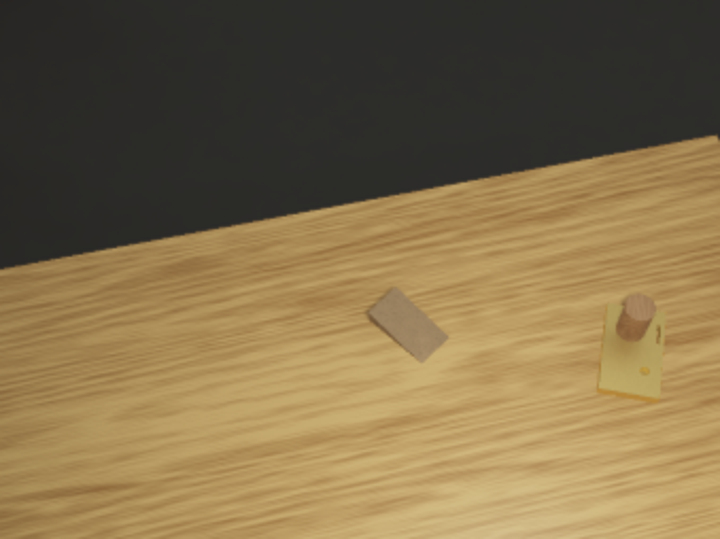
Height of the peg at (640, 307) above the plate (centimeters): 5.7
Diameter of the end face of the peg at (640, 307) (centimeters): 3.8
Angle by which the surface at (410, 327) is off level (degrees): 13
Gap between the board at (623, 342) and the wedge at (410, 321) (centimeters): 19.4
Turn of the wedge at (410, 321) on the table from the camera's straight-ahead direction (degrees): 41
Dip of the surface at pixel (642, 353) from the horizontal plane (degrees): 1
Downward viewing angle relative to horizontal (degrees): 58
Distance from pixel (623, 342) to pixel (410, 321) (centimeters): 27.2
